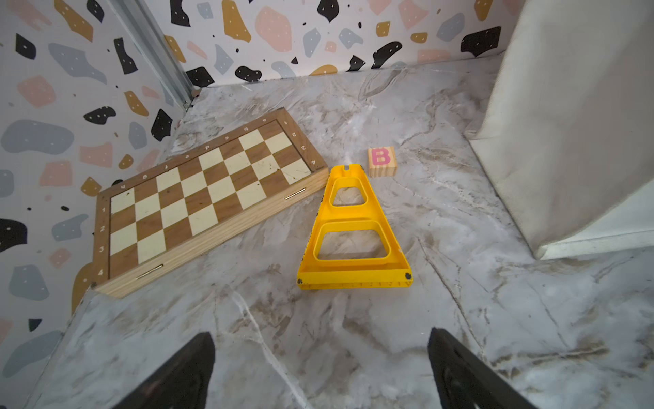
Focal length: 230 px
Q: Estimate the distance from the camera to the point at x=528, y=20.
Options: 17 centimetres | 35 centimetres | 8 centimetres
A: 17 centimetres
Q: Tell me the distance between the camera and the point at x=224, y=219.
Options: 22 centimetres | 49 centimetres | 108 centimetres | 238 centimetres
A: 22 centimetres
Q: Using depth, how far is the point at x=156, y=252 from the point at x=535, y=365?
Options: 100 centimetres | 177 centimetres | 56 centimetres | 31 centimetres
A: 31 centimetres
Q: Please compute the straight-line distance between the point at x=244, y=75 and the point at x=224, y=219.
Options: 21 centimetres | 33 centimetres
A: 33 centimetres
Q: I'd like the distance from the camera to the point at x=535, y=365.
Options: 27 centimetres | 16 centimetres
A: 16 centimetres
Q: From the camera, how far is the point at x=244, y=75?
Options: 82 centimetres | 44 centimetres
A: 44 centimetres
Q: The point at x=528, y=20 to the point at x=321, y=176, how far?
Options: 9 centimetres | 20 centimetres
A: 20 centimetres
